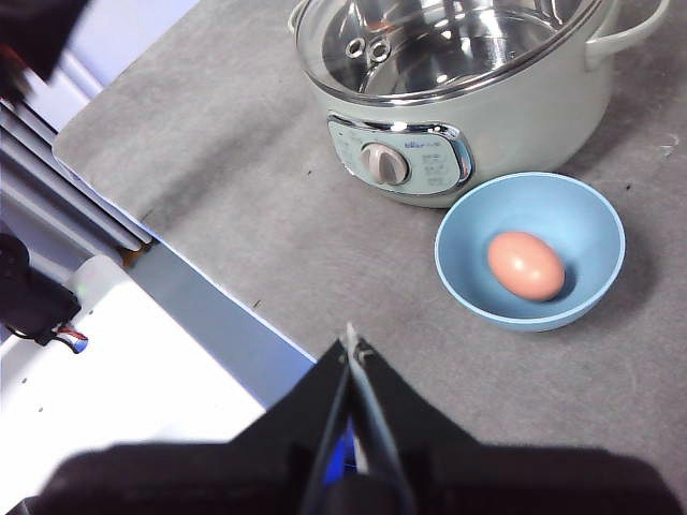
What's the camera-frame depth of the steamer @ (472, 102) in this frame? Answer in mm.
From where the picture was taken, the steamer @ (472, 102) is about 312 millimetres away.
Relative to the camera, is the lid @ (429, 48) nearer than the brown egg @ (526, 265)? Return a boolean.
False
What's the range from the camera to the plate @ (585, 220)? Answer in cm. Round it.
The depth of the plate @ (585, 220) is 34 centimetres.
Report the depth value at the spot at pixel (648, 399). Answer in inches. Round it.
The z-distance from the camera to the spot at pixel (648, 399) is 12 inches.
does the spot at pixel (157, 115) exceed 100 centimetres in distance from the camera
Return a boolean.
False
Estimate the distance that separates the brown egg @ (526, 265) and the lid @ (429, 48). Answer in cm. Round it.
As the crow flies, the brown egg @ (526, 265) to the lid @ (429, 48) is 25 centimetres.
